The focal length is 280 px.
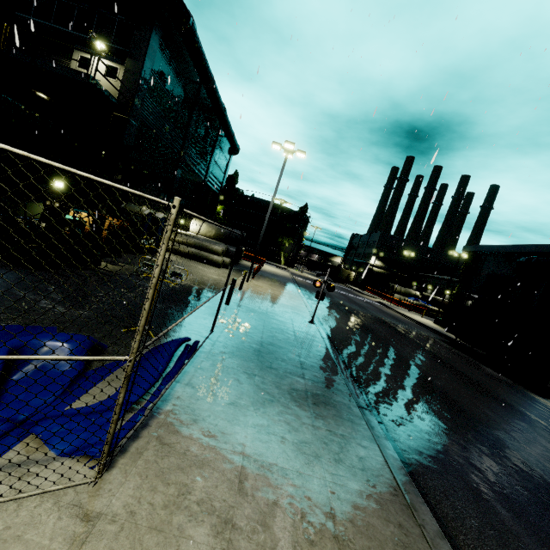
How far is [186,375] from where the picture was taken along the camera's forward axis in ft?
17.9

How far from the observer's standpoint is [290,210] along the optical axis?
58.8 m

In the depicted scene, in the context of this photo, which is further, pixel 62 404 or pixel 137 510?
pixel 62 404

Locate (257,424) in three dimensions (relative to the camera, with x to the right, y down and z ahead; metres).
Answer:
(-0.30, 2.54, 4.69)

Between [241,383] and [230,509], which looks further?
[241,383]

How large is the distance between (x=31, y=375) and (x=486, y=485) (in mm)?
8452

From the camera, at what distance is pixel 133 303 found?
8844 mm

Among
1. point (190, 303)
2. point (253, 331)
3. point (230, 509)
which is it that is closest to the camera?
point (230, 509)

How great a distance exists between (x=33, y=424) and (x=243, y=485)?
2.71 metres

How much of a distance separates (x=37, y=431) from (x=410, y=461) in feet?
20.3

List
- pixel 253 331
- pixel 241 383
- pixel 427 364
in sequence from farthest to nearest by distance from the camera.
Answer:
pixel 427 364
pixel 253 331
pixel 241 383

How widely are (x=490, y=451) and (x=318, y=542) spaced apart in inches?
257

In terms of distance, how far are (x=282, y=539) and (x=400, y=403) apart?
6.38m

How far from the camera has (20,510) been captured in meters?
2.46

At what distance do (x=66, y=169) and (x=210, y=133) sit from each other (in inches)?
1218

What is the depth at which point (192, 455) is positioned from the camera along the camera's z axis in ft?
11.9

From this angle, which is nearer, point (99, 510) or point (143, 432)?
point (99, 510)

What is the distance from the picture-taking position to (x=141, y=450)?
346 cm

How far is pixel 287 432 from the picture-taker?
472 cm

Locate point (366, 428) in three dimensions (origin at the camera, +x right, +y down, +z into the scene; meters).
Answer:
(1.89, 3.16, 5.66)

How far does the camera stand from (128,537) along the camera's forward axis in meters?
2.52

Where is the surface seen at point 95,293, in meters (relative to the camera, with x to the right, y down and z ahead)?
(-5.66, 0.58, 8.68)

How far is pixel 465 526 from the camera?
4.29 meters
